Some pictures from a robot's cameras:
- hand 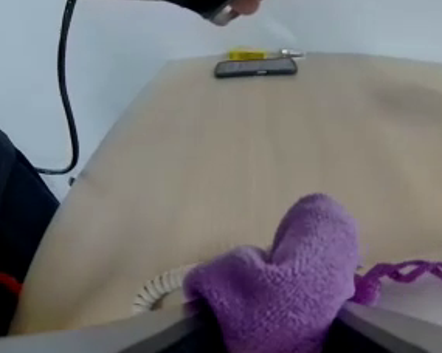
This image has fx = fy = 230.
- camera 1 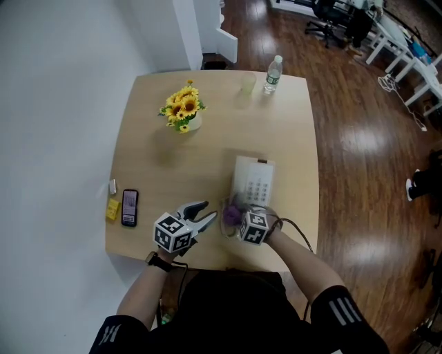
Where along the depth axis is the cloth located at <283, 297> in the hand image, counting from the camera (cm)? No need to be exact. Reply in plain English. About 6 cm.
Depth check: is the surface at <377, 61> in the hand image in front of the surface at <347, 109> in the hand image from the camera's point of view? No
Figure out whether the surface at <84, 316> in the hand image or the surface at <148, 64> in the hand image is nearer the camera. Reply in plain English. the surface at <84, 316> in the hand image
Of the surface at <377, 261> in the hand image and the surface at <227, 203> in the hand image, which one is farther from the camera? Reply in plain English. The farther one is the surface at <227, 203> in the hand image.
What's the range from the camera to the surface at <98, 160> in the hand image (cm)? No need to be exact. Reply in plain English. I'd say 33 cm.
